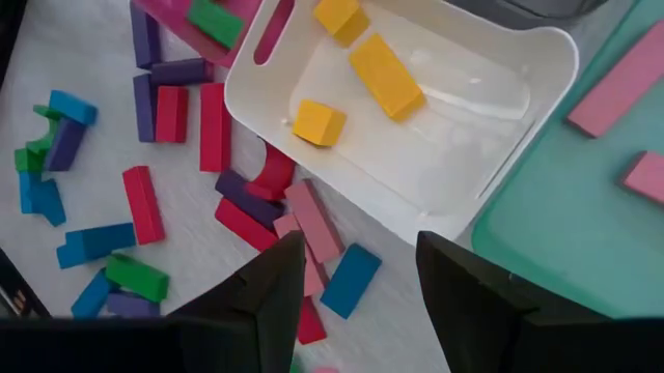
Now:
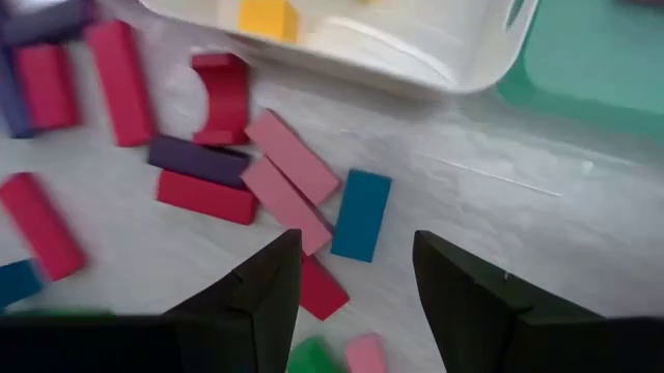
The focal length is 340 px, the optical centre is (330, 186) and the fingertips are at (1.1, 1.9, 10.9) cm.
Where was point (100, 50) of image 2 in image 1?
[206, 102]
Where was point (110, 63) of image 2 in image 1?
[210, 112]
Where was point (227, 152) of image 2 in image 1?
[268, 202]
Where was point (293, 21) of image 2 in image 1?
[335, 128]
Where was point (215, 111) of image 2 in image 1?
[268, 168]
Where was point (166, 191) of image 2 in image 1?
[222, 213]
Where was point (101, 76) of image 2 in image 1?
[202, 120]
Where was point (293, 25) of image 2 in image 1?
[336, 130]
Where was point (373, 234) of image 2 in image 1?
[353, 299]
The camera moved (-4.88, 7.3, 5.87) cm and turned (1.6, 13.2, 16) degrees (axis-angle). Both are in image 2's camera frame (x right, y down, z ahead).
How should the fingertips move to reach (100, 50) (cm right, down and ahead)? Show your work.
Match in image 1: (206, 102)
Lens distortion: small
Without the rotation = (206, 102) rotated by (-1.6, -13.2, -16) degrees = (89, 155)
Parallax in y = 155 − 50 = 105 px
Pixels from centre = 155 − 186 = -31 px
Depth = (focal length × move down − pixels from centre × move ahead) / parallax = (340 × 7.3 − (-31) × 5.87) / 105 = (2482 − (-181.97)) / 105 = 2663.97 / 105 = 25.4 cm
Right of the camera ≈ -17.5 cm
Down from the camera ≈ -10.3 cm
From the fingertips = (right, down, depth) − fingertips = (-17.5, -10.3, 25.4) − (1.1, 1.9, 10.9) = (-18.6, -12.2, 14.5) cm
Between the fingers? no
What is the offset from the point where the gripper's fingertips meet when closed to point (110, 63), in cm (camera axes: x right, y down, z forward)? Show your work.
Match in image 1: (210, 112)
Lens distortion: small
Without the rotation = (210, 112) rotated by (-1.6, -13.2, -16) degrees = (97, 165)
Parallax in y = 165 − 63 = 102 px
Pixels from centre = 165 − 186 = -21 px
Depth = (focal length × move down − pixels from centre × move ahead) / parallax = (340 × 7.3 − (-21) × 5.87) / 102 = (2482 − (-123.27)) / 102 = 2605.27 / 102 = 25.5 cm
Right of the camera ≈ -16.7 cm
Down from the camera ≈ -9.4 cm
From the fingertips = (right, down, depth) − fingertips = (-16.7, -9.4, 25.5) − (1.1, 1.9, 10.9) = (-17.8, -11.3, 14.6) cm
Between the fingers? no
